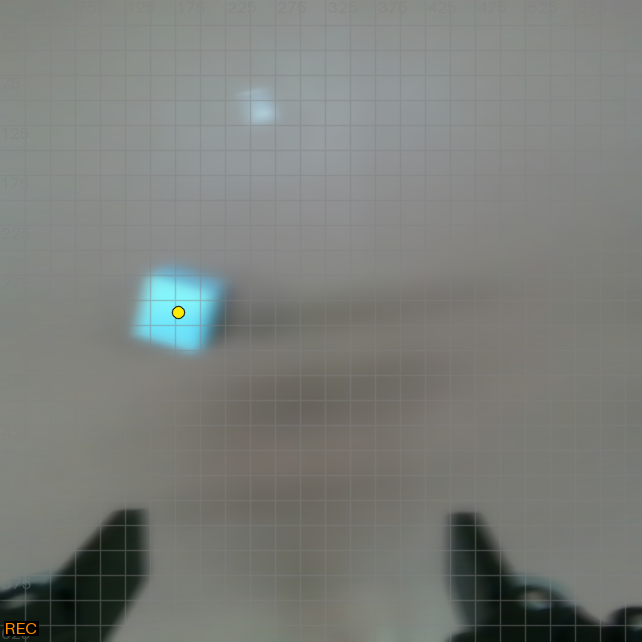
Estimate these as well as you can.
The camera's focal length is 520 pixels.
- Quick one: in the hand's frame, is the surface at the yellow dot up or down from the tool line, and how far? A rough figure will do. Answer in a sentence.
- I'd say 0.05 m up.
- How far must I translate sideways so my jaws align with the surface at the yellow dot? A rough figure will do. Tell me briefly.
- 0.13 m left or so.
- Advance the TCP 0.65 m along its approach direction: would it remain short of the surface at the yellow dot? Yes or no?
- No.
